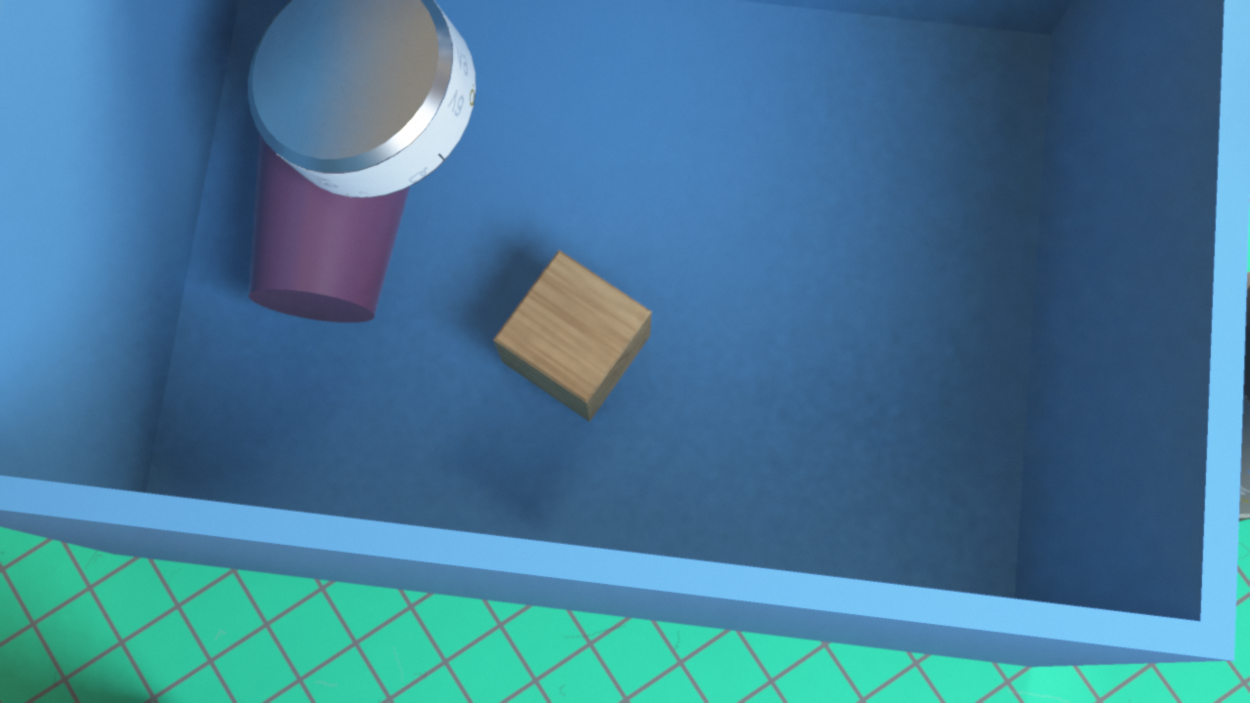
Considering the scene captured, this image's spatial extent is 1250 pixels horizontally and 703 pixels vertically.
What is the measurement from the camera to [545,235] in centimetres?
67.9

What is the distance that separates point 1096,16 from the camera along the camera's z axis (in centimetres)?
62.2

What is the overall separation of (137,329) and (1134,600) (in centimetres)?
40.2

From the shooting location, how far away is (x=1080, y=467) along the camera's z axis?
1.859 feet

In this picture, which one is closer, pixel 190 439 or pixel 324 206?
pixel 324 206

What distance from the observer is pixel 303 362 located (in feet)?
2.188

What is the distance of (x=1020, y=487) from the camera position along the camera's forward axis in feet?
2.144

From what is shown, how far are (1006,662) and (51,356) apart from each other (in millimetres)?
396

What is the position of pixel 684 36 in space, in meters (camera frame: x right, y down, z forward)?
(0.028, -0.147, 0.700)

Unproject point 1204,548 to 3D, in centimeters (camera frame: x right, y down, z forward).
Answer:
(16.7, 5.7, 43.2)

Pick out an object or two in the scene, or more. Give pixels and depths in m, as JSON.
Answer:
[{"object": "can", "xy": [361, 92], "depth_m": 0.568}]

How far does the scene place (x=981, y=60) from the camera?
2.285ft

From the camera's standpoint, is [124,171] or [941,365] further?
[941,365]

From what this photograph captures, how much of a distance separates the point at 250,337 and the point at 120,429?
0.077m

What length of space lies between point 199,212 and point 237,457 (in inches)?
4.53

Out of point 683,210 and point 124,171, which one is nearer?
point 124,171

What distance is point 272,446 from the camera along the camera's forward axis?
65.9 centimetres

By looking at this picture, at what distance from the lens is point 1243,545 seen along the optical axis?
0.651 meters
